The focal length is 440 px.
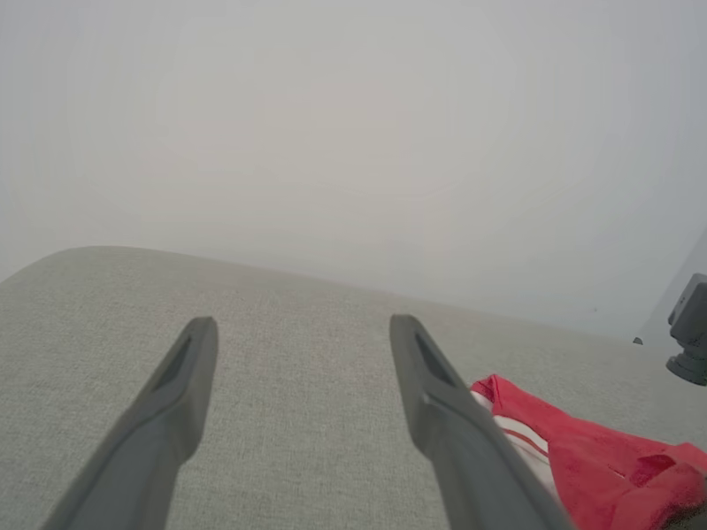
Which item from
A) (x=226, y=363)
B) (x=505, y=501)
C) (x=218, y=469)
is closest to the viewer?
(x=505, y=501)

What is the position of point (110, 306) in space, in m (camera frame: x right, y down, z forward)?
(-0.224, 0.039, 0.378)

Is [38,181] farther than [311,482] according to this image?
Yes

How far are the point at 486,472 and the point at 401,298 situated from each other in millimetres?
454

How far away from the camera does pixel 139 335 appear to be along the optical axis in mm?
345

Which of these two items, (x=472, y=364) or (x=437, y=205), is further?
(x=437, y=205)

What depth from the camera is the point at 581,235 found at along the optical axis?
2.512 feet

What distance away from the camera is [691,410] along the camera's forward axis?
43.4 centimetres

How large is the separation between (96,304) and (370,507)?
29.5 cm

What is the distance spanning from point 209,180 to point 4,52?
38.2 cm

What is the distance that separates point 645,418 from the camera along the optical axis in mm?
398

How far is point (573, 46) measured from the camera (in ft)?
2.076

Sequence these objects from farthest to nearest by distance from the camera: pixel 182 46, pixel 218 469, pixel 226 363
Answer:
1. pixel 182 46
2. pixel 226 363
3. pixel 218 469

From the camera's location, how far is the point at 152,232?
2.499ft

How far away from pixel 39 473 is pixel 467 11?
0.693 m

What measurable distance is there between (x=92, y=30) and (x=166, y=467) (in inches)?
30.04

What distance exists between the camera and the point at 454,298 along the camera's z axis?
0.817m

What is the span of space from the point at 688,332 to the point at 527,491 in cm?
18.1

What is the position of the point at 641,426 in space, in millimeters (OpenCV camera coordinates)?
(242, 136, 386)

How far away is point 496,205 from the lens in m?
0.742

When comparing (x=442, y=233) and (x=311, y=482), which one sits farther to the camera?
(x=442, y=233)

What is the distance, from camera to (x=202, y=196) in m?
0.733

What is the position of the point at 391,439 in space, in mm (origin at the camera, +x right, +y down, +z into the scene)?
(25, 119, 301)
